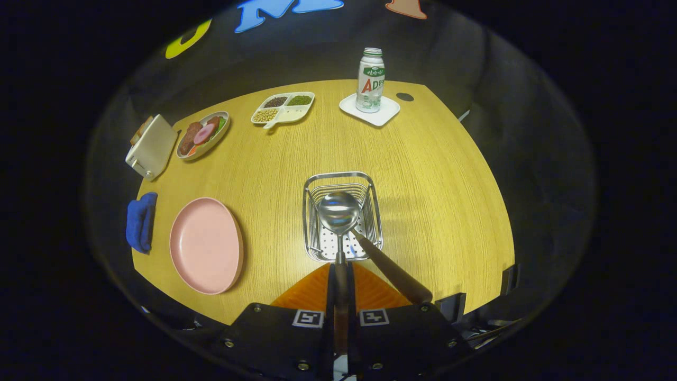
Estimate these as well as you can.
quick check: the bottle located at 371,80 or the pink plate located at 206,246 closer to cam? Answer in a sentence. In this photo, of the bottle located at 371,80 and the pink plate located at 206,246, the one closer to the camera is the pink plate.
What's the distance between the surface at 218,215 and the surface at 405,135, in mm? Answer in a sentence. The straight-line distance between the surface at 218,215 and the surface at 405,135 is 422 mm.
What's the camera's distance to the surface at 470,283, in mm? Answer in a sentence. The z-distance from the camera to the surface at 470,283 is 188 mm.
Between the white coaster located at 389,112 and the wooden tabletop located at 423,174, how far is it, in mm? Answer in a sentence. Between the wooden tabletop located at 423,174 and the white coaster located at 389,112, the distance is 204 mm.
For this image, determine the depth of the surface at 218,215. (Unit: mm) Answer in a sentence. The surface at 218,215 appears at a camera distance of 244 mm.
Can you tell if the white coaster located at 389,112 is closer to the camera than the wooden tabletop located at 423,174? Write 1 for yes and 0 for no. 0
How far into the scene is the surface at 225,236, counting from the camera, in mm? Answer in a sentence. From where the picture was taken, the surface at 225,236 is about 229 mm away.
